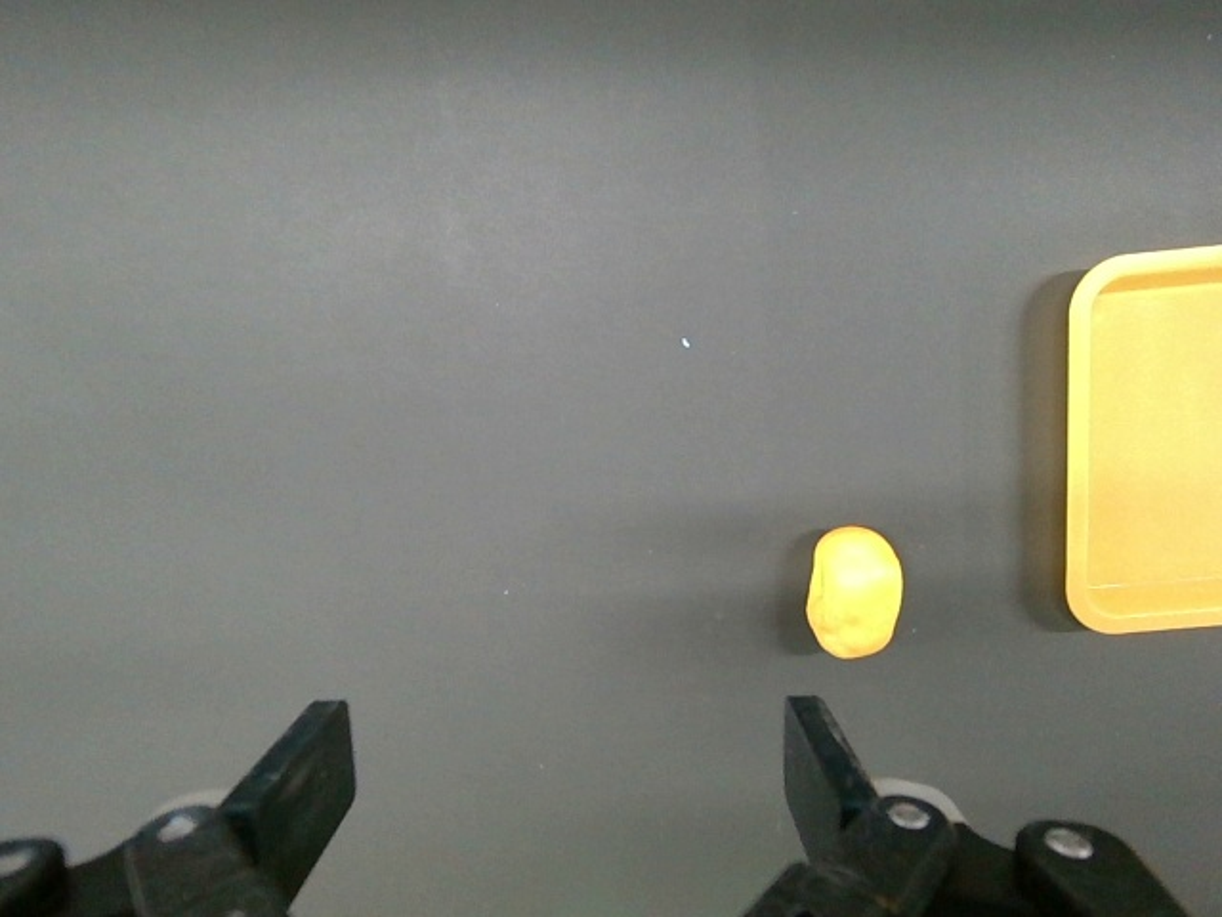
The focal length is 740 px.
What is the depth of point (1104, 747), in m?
0.564
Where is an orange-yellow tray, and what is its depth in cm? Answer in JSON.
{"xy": [1142, 545], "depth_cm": 53.0}
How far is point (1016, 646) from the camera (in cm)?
55.2
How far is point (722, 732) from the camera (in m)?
0.568
